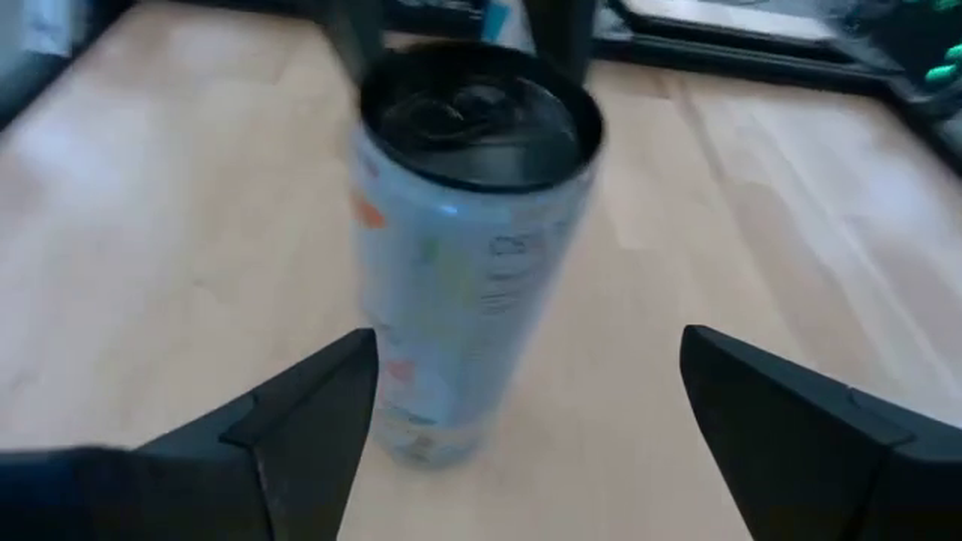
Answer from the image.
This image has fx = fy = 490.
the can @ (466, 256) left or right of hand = left
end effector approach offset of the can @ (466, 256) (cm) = 1.2
